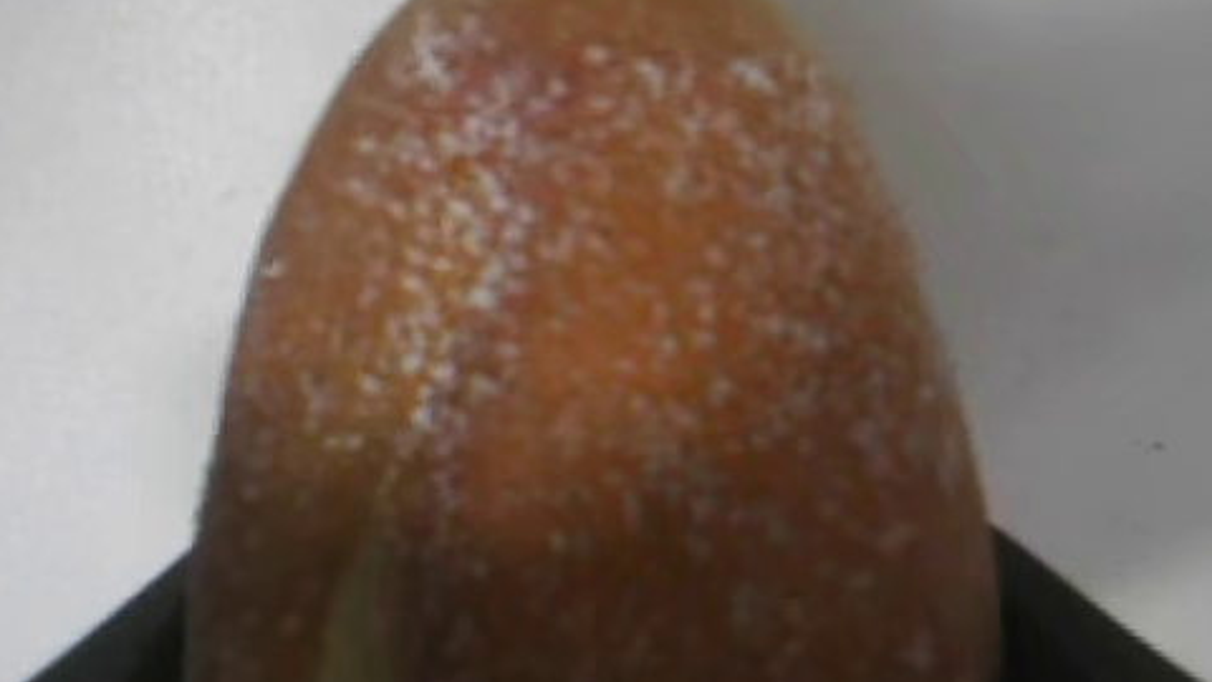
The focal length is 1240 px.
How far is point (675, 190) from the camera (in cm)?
8.3
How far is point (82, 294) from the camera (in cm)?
13.7
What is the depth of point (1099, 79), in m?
0.13
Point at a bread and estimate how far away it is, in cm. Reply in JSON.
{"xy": [597, 423], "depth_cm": 8.0}
